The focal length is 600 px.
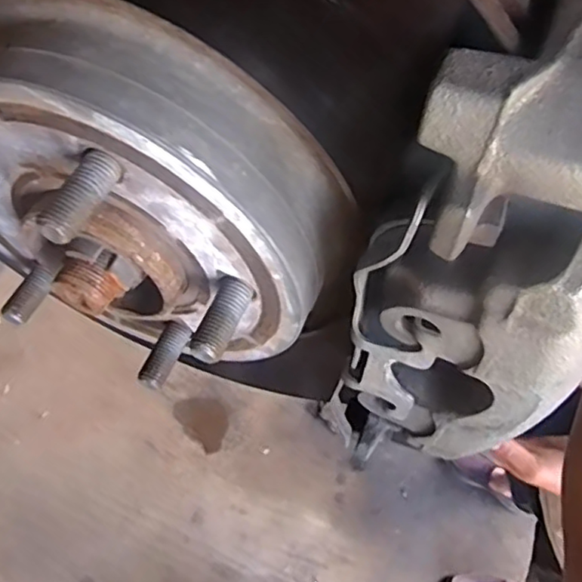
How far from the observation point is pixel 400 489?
6.630 ft

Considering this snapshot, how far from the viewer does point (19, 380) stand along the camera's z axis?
2.245 m

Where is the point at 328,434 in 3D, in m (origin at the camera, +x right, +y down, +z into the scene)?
(0.133, 0.490, 2.127)

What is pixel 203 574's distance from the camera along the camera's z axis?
1.885 metres

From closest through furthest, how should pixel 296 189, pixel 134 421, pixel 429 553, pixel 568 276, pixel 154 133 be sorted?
pixel 568 276, pixel 154 133, pixel 296 189, pixel 429 553, pixel 134 421

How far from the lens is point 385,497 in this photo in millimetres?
2010

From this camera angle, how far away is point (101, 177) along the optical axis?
17.6 centimetres

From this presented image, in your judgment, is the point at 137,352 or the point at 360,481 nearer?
the point at 360,481

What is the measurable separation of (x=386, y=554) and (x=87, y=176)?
199.5 centimetres

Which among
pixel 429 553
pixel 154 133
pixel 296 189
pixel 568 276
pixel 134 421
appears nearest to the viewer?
pixel 568 276

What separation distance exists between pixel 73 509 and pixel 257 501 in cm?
58.7

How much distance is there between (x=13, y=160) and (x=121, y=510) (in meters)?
1.973

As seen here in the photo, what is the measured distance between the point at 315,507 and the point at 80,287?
1925 millimetres

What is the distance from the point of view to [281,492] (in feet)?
6.639

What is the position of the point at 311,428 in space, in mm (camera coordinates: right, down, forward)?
(73, 471, 2137)

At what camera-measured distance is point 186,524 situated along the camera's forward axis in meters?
1.941

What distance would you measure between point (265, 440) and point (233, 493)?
0.198 m

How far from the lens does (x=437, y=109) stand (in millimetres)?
121

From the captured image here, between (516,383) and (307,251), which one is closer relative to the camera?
(516,383)

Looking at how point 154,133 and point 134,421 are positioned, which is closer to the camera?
point 154,133

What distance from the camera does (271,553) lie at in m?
1.919

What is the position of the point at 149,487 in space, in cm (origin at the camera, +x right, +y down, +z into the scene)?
(-45.3, 62.5, 201.2)

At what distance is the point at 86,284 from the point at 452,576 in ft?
6.370
